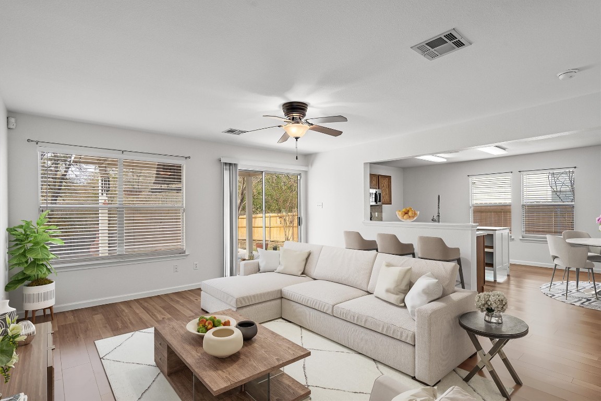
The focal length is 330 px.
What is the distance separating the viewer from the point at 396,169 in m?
9.38

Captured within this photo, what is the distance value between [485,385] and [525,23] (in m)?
2.61

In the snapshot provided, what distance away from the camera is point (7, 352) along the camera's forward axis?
126 centimetres

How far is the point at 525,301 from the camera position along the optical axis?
4.75 m

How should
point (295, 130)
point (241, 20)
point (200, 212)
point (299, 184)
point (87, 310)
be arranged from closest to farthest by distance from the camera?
1. point (241, 20)
2. point (295, 130)
3. point (87, 310)
4. point (200, 212)
5. point (299, 184)

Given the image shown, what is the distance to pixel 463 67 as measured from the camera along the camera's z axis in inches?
112

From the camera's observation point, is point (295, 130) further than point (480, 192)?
No

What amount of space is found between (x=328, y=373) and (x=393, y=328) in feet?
2.13

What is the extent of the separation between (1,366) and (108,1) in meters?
1.92

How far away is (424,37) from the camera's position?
2.36 m

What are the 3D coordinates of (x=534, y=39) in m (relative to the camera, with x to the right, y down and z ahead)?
(1.69, -1.16, 2.39)

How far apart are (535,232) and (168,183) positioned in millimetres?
7716

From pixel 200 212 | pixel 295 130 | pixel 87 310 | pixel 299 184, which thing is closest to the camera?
pixel 295 130

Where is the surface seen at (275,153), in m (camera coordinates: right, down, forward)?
(-0.51, -0.96, 6.84)

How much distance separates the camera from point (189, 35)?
2.31m

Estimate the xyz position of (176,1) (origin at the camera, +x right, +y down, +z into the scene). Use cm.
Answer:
(-73, -117, 194)

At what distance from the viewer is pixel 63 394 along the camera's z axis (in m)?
2.47

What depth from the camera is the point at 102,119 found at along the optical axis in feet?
14.5

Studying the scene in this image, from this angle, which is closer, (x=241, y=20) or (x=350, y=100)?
(x=241, y=20)

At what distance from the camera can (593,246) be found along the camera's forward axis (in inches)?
187

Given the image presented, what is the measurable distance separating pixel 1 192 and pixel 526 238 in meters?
9.27

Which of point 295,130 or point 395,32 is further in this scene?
point 295,130

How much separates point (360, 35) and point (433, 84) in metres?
1.26
